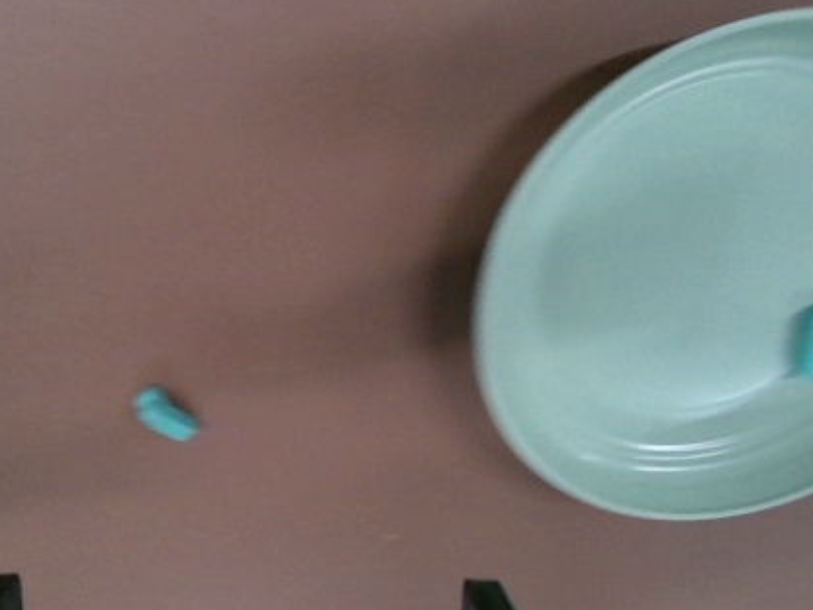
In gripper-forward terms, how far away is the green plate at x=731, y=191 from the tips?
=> Around 12.6 centimetres to go.
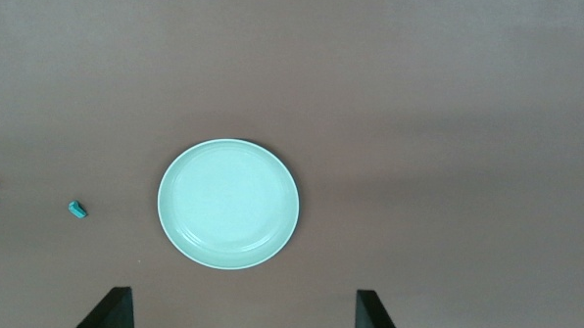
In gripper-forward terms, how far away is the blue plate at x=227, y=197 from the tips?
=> Around 38.7 centimetres to go.
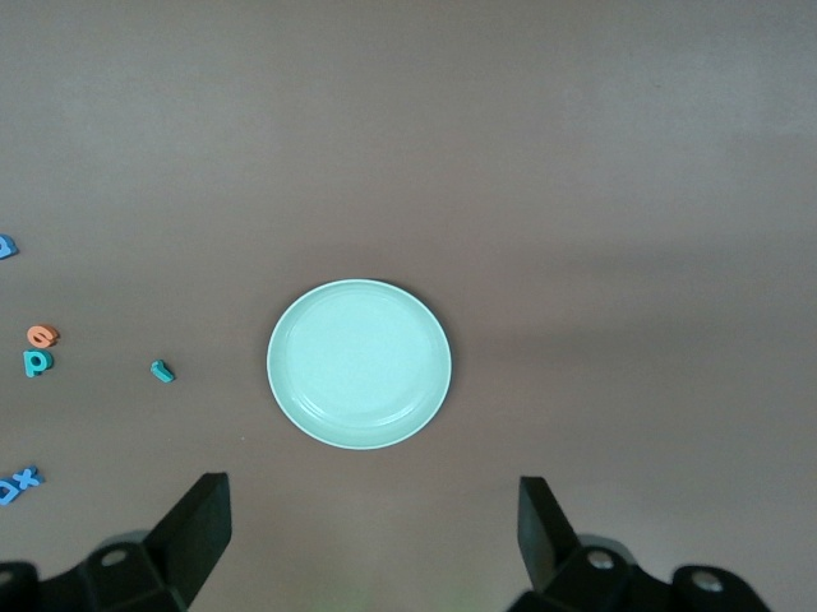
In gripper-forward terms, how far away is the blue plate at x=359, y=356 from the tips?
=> Around 38.7 centimetres to go.
